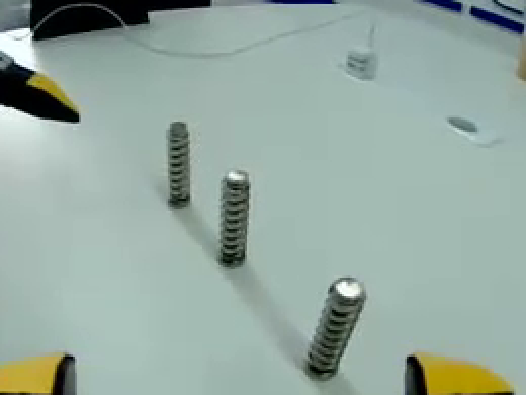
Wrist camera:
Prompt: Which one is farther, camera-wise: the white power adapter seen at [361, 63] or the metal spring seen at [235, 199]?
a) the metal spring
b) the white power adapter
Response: b

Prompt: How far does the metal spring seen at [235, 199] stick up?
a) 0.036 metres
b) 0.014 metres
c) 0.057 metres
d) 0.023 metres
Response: c

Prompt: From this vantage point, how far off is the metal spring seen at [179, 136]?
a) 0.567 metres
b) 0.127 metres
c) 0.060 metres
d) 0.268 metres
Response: d

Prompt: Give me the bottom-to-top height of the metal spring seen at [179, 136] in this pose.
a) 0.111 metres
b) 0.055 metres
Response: b

